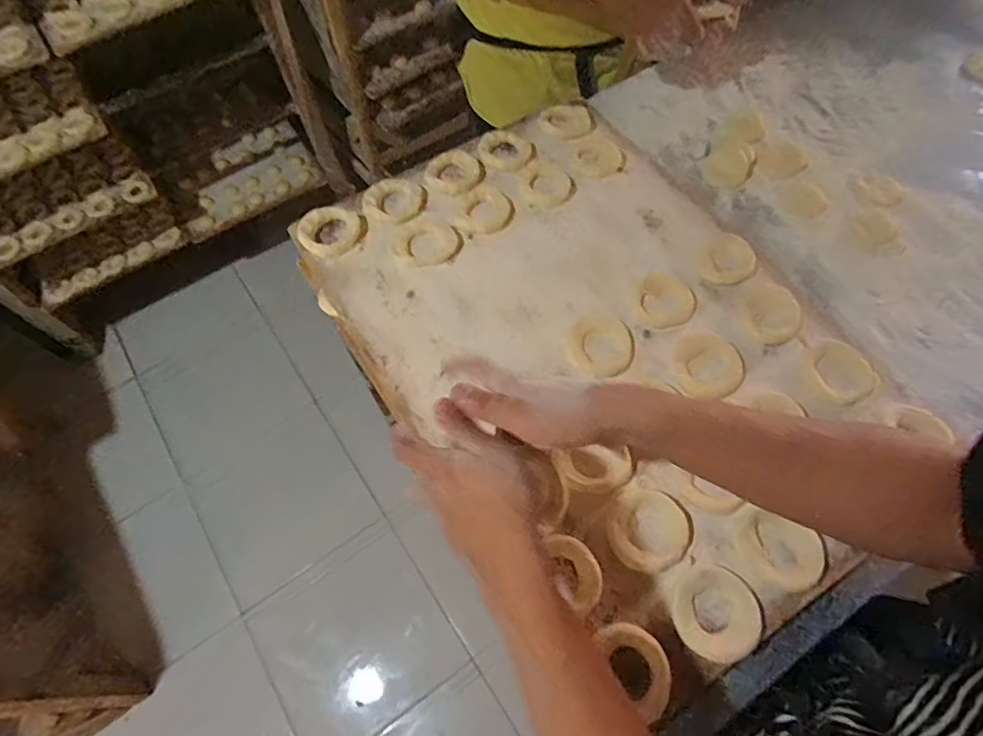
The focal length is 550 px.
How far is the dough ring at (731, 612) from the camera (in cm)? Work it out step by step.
Opposite edges: (718, 566), (719, 665)
Real span ≈ 7.9 cm
Span in pixels = √((719 − 718)² + (665 − 566)²) = 99 px
Depth = focal length × real span / span in pixels = 550 × 7.9 / 99 = 43.9 cm
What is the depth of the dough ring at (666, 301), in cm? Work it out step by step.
Opposite edges: (636, 302), (697, 302)
Real span ≈ 6.3 cm
Span in pixels = 697 − 636 = 61 px
Depth = focal length × real span / span in pixels = 550 × 6.3 / 61 = 56.8 cm
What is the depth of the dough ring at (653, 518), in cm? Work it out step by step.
Opposite edges: (650, 489), (650, 575)
Real span ≈ 7.3 cm
Span in pixels = 575 − 489 = 86 px
Depth = focal length × real span / span in pixels = 550 × 7.3 / 86 = 46.7 cm
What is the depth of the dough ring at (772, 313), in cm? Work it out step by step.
Opposite edges: (772, 282), (772, 345)
Real span ≈ 6.4 cm
Span in pixels = 345 − 282 = 63 px
Depth = focal length × real span / span in pixels = 550 × 6.4 / 63 = 55.9 cm
